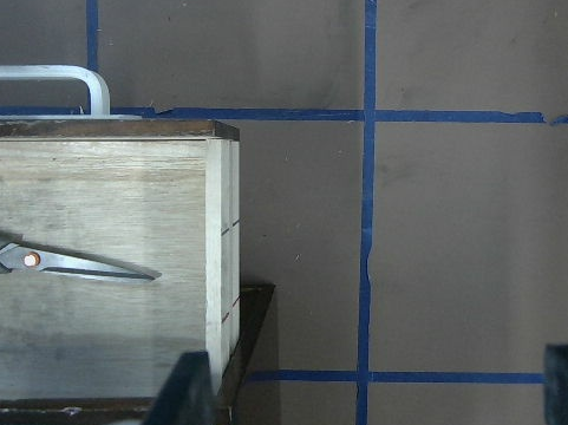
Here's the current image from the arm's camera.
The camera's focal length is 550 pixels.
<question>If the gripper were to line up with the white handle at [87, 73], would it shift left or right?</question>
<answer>For the white handle at [87, 73], it's left.</answer>
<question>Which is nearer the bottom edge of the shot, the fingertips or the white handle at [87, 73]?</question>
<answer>The fingertips are closer to the bottom edge than the white handle at [87, 73].</answer>
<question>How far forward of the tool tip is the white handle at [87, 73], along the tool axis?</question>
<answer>314 mm ahead.</answer>
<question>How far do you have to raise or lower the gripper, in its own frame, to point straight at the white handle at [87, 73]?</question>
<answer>It's 100 mm up in the gripper's frame.</answer>
